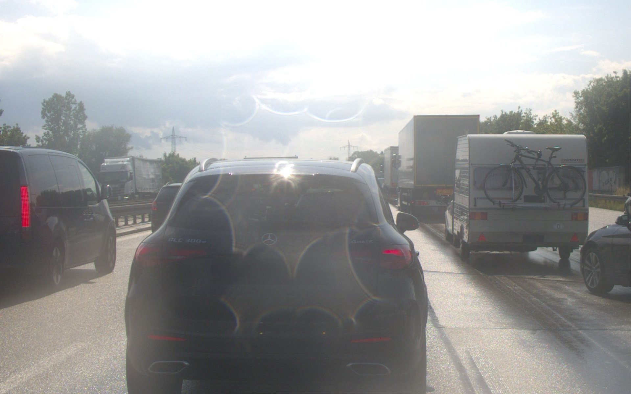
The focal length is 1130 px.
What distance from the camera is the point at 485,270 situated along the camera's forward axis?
20092mm

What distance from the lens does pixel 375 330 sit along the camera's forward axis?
620cm

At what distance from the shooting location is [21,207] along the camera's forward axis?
14100 millimetres

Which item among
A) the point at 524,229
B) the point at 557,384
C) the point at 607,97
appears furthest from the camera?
the point at 607,97

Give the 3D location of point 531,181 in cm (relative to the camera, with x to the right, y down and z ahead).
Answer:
(382, -21, 1972)

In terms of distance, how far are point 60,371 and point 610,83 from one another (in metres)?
71.3

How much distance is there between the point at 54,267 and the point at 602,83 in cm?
6556

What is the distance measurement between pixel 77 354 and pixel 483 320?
4.79 meters

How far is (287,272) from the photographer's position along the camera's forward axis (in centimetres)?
630

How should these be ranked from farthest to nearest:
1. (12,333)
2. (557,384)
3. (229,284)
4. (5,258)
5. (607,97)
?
(607,97) > (5,258) > (12,333) > (557,384) > (229,284)

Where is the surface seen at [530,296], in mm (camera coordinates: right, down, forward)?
(3841, 1825, 19926)

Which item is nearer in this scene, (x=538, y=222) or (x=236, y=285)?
(x=236, y=285)

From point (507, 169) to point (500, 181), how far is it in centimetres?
46

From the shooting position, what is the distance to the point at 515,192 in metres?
19.9

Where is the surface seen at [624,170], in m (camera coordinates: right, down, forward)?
(19.09, -1.38, 68.98)

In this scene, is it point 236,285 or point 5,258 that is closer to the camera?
point 236,285

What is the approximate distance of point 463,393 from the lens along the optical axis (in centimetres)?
793

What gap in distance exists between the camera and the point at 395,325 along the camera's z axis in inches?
246

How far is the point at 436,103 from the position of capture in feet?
143

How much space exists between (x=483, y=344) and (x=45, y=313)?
5133mm

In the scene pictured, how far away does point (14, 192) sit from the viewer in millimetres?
14146

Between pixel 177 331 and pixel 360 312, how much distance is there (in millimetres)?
1027

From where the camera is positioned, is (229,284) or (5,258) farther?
(5,258)
